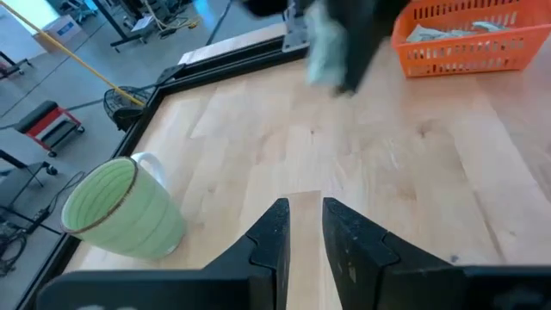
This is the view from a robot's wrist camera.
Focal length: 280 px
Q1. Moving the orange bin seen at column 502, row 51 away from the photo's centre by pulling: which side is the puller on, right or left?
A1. Right.

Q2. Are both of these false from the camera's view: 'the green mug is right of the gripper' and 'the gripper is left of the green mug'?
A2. Yes.

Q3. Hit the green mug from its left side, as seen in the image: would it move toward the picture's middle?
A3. Yes.

